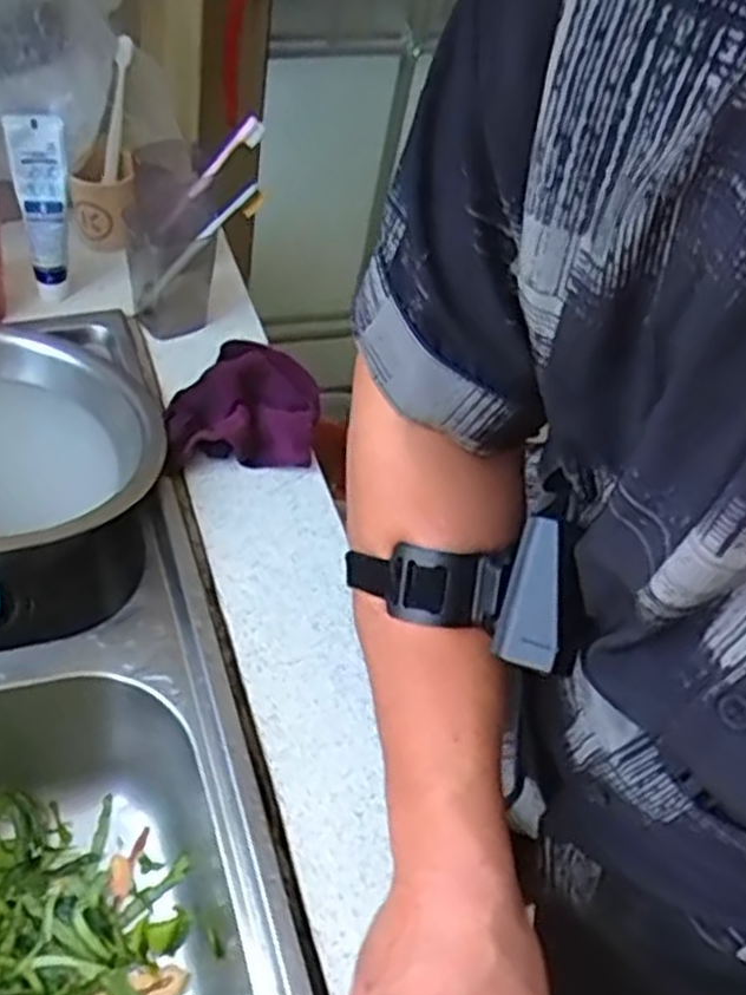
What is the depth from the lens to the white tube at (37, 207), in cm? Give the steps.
Opposite edges: (30, 114), (61, 300)
Physical size parallel to the image plane ≈ 16.7 cm
Size in pixels = √((61 − 30)² + (300 − 114)²) = 189 px
Focal length ≈ 890 px
Depth = focal length × physical size ÷ size in pixels = 890 × 16.7 ÷ 189 = 78.6 cm
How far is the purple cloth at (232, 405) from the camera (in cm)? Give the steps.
Opposite edges: (165, 410), (320, 410)
Physical size parallel to the image plane ≈ 13.3 cm
Size in pixels = 320 − 165 = 155 px
Depth = focal length × physical size ÷ size in pixels = 890 × 13.3 ÷ 155 = 76.4 cm
